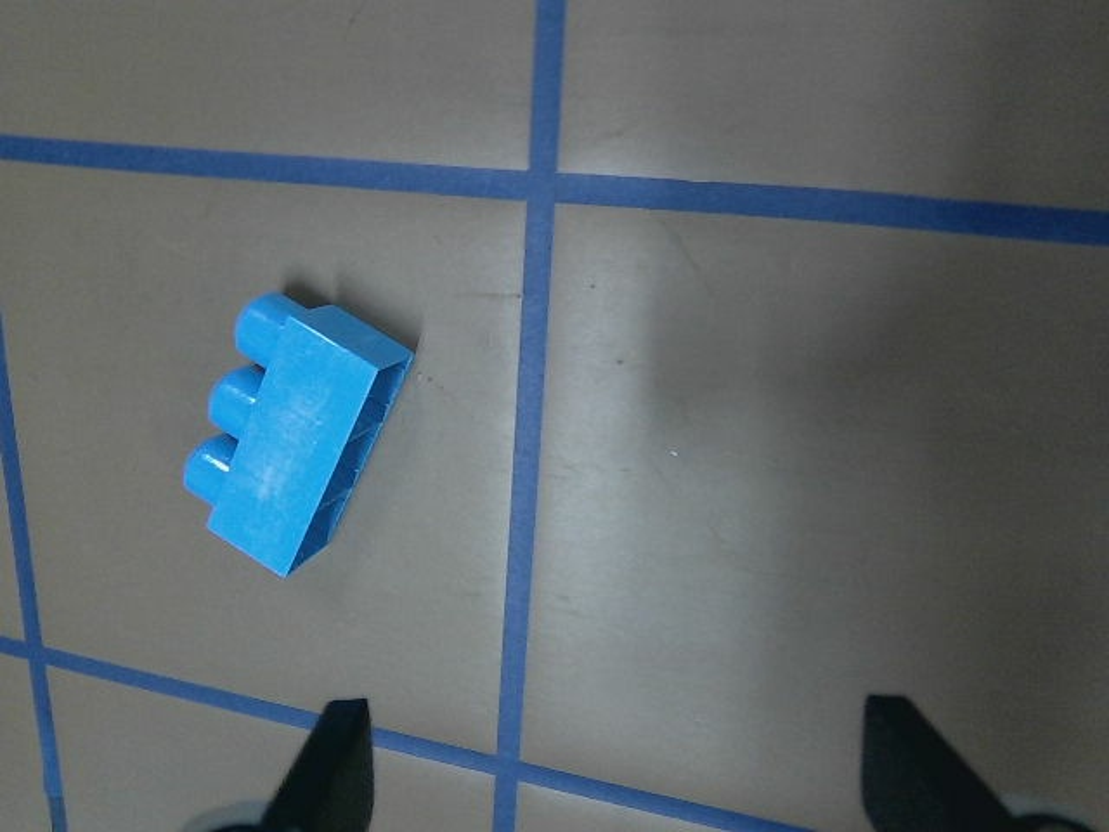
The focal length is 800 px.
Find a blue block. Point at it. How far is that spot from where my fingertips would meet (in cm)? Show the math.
Where the fingertips would meet: pixel (621, 707), depth ≈ 16.0 cm
Blue block: pixel (302, 420), depth ≈ 28.5 cm
Ahead = object depth − fingertip depth = 28.5 − 16.0 = 12.5 cm
Right of the fingertips ≈ -10.3 cm
Down from the fingertips ≈ -5.7 cm
Distance = √(ahead² + right² + down²) = √(12.5² + (-10.3)² + (-5.7)²) = 17.2 cm
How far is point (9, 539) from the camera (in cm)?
37.4
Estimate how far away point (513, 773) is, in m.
0.34
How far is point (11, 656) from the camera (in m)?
0.39
